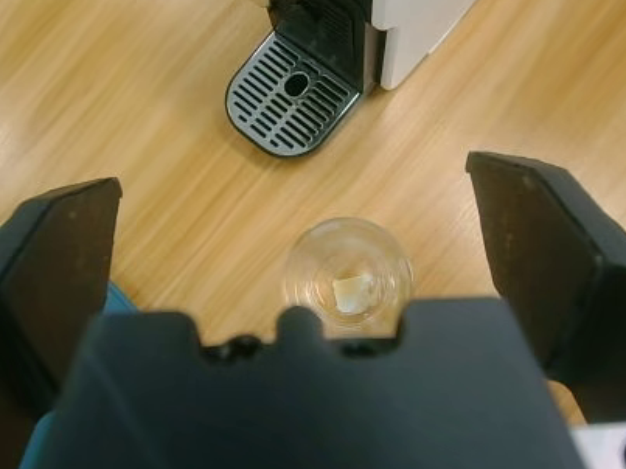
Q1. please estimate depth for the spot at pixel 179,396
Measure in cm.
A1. 5.0 cm

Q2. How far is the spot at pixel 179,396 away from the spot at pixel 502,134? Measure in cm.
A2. 33.8 cm

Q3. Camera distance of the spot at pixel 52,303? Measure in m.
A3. 0.086 m

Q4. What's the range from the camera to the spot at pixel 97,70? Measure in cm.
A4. 37.2 cm

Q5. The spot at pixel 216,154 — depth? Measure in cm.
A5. 35.5 cm

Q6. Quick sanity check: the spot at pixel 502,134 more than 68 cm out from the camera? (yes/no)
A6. No

